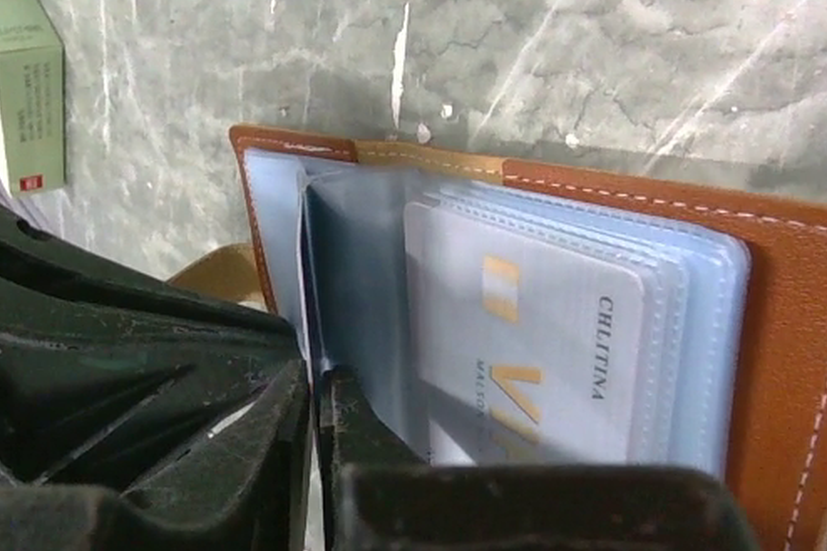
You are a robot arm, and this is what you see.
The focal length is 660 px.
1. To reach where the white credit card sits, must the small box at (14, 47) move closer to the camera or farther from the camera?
Closer
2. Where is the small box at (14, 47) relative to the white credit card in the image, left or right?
Left
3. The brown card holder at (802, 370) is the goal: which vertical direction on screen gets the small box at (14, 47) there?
Down
